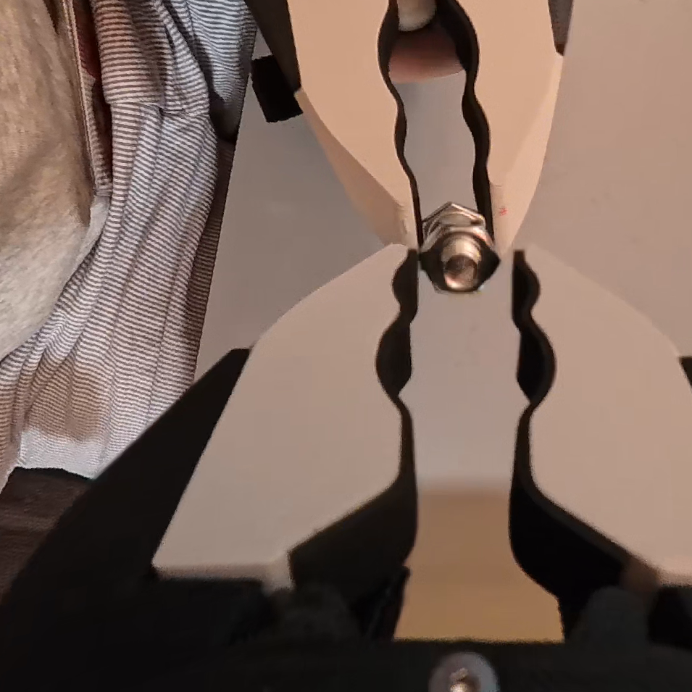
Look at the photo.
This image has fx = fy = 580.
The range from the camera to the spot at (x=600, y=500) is 6.9 cm.
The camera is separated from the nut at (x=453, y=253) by 12.7 cm.
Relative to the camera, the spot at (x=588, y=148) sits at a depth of 27.1 cm.
